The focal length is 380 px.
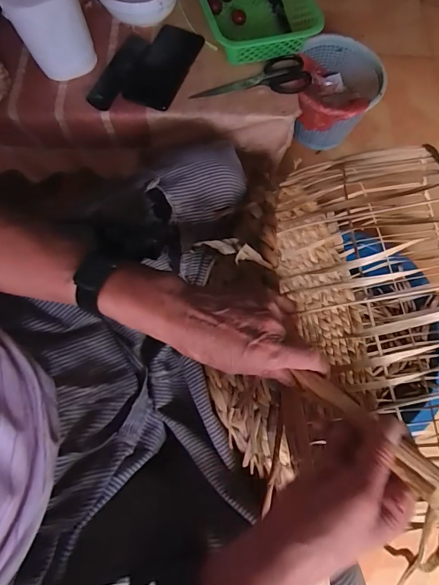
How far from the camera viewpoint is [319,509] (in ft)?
0.986

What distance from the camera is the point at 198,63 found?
1.922 feet

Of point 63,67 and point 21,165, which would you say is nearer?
point 63,67

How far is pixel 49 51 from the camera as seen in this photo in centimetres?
53.0

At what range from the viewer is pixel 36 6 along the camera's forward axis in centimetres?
46.6

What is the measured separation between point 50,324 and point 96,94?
34.0 centimetres

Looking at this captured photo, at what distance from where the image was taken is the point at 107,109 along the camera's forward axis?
57.3cm

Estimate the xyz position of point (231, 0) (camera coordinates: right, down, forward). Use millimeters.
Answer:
(21, -525, 607)

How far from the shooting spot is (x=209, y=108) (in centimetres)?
57.5

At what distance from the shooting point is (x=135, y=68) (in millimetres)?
587

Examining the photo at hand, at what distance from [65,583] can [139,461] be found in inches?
4.37

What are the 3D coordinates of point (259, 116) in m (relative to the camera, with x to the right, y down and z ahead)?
(0.065, -0.286, 0.570)

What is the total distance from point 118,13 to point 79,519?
67.7 cm

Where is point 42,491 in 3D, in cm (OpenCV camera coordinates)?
(-14.2, 15.9, 36.4)

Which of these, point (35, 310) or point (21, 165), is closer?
point (35, 310)

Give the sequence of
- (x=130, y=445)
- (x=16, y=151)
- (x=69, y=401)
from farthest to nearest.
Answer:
(x=16, y=151) → (x=130, y=445) → (x=69, y=401)

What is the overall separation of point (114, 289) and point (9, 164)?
53.9 cm

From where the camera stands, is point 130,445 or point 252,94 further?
point 252,94

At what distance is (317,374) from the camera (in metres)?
0.367

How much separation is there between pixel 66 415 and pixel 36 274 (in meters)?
0.146

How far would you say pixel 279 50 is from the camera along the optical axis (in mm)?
558

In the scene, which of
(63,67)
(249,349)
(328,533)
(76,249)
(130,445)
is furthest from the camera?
(63,67)

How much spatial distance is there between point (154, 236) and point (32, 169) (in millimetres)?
498
